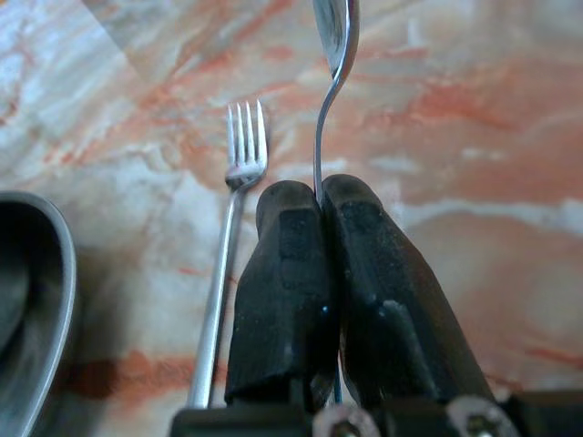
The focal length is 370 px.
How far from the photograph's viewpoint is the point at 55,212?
7.41 inches

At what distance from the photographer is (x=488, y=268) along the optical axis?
0.127 m

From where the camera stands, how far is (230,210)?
185 mm

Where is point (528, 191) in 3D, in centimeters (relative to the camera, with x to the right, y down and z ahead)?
(9.1, -0.9, 13.8)

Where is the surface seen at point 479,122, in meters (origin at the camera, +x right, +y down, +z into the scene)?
(0.087, -0.043, 0.166)

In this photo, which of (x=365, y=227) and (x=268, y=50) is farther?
(x=268, y=50)

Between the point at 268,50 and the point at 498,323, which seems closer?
the point at 498,323

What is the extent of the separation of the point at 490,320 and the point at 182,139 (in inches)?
8.21

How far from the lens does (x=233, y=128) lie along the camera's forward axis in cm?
22.7

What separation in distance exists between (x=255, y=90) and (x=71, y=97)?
237mm

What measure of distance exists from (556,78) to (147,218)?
21.9cm

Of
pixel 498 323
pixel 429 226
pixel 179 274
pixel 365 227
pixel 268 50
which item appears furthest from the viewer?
pixel 268 50

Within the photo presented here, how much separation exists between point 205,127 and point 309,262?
0.666 feet

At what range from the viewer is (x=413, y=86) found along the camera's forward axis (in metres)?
0.197

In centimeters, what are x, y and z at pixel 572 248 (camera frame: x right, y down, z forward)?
(9.4, 1.1, 12.0)

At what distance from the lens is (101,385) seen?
155 mm

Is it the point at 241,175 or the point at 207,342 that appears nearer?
the point at 207,342

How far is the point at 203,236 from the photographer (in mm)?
186

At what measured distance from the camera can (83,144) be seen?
0.299 meters

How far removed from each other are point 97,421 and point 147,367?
0.089ft

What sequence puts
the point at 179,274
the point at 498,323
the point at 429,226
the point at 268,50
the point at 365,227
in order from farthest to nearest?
the point at 268,50 > the point at 179,274 > the point at 429,226 > the point at 498,323 > the point at 365,227

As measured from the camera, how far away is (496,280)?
0.405ft

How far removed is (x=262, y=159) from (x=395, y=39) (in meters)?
0.118
